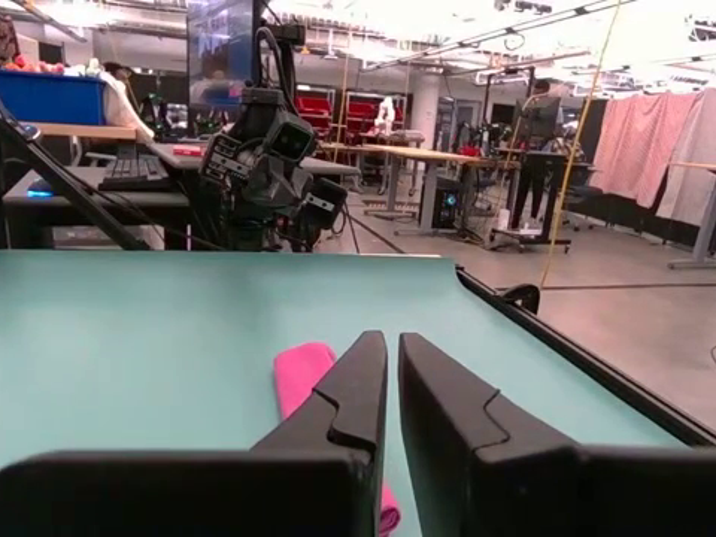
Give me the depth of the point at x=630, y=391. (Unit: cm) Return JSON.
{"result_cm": 49.1}
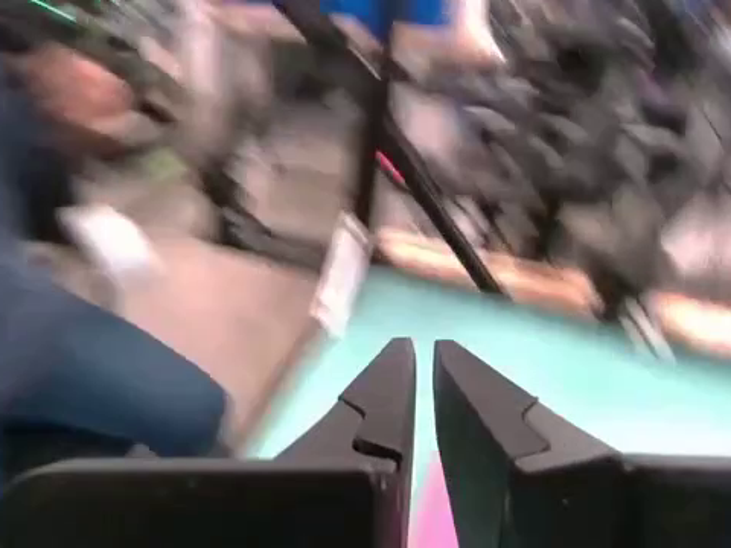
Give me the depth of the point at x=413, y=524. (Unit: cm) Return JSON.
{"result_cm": 45.9}
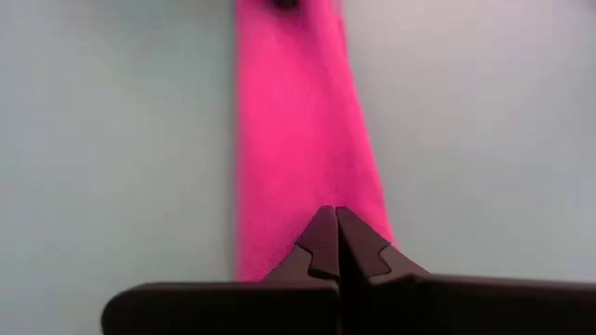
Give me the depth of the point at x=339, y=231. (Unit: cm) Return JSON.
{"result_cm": 8.4}
